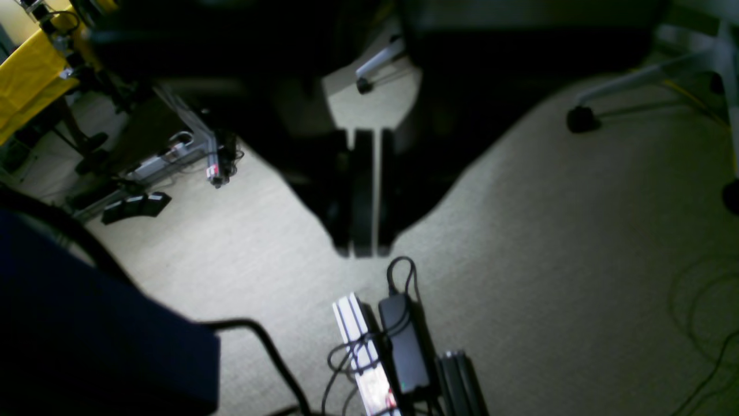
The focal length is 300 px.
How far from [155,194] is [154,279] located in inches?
22.48

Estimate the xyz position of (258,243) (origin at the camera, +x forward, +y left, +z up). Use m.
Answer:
(1.096, 0.410, -0.136)

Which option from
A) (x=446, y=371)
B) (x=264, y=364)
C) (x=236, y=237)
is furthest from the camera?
(x=236, y=237)

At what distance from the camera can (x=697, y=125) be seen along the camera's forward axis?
792mm

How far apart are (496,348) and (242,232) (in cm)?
94.5

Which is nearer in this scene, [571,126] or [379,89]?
[571,126]

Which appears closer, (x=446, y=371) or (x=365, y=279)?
(x=446, y=371)

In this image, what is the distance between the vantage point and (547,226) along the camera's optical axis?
29.51 inches

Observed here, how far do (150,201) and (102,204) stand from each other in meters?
0.37

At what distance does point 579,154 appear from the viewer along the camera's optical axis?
857mm

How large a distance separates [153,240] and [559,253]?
58.91 inches

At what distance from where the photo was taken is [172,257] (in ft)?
3.97

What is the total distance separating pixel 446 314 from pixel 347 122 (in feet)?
3.30

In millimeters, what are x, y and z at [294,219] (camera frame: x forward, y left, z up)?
(1114, 288, -48)

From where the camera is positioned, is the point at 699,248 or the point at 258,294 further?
the point at 258,294

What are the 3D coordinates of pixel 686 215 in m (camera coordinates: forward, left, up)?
(0.662, -0.686, -0.018)

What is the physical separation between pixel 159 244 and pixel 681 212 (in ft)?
5.53

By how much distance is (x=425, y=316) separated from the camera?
70.5 cm

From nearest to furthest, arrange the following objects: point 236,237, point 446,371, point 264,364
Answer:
point 446,371 → point 264,364 → point 236,237

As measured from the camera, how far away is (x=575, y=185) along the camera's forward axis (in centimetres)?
79.9

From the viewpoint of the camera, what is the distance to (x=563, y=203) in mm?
777

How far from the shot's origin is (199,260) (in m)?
1.15

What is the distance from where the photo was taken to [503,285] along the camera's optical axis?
694 millimetres
